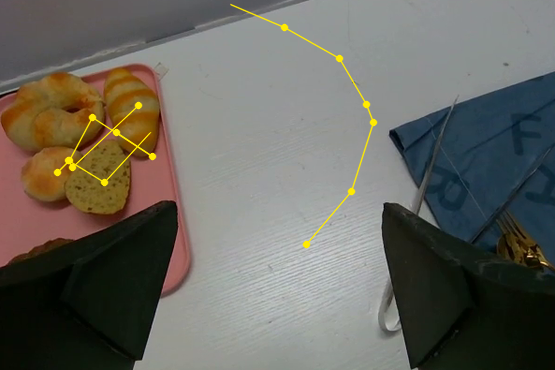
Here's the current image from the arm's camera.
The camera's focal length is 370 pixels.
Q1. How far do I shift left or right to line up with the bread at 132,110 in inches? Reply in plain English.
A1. Approximately 7.2 in left.

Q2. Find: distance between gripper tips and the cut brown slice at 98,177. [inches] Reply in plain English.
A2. About 12.7 in.

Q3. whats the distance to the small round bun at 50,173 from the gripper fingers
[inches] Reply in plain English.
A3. 13.8 in.

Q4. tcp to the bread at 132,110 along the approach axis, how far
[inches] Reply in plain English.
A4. Approximately 9.6 in.

